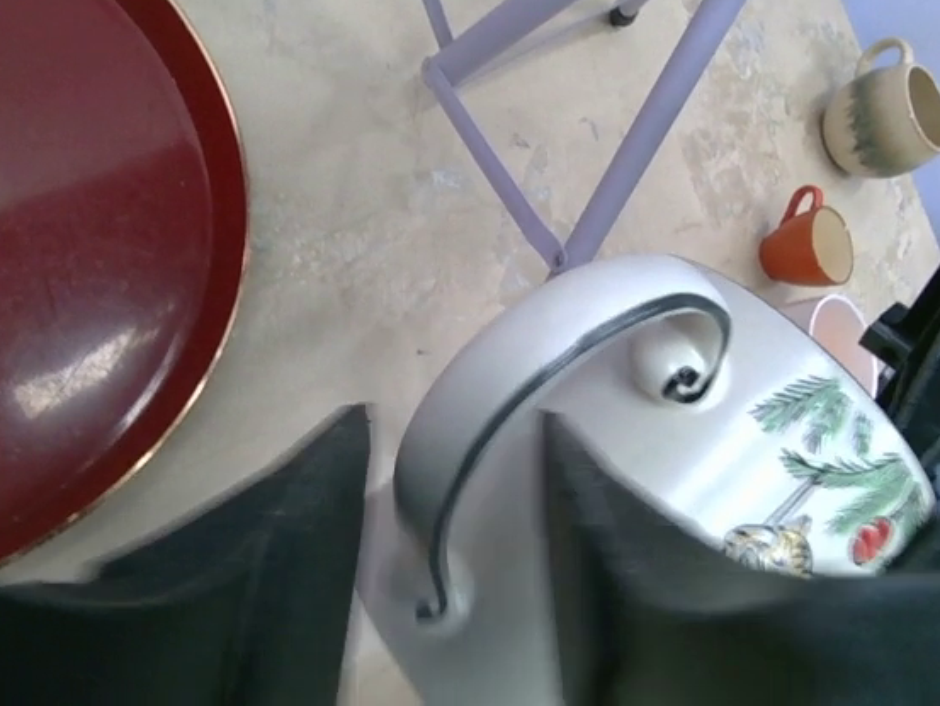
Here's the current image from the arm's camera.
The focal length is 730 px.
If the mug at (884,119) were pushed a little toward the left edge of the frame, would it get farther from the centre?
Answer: no
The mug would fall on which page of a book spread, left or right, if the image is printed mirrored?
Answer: left
